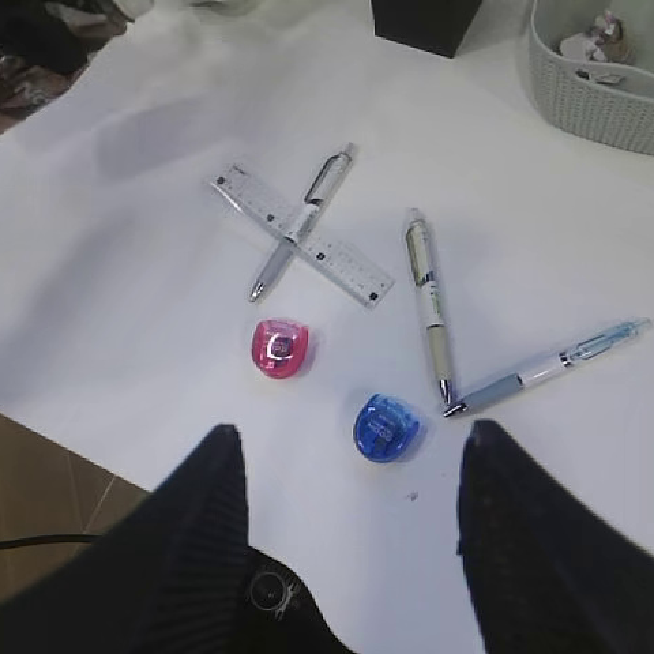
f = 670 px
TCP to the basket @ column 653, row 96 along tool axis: 33 cm
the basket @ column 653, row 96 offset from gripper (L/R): Right 20 cm
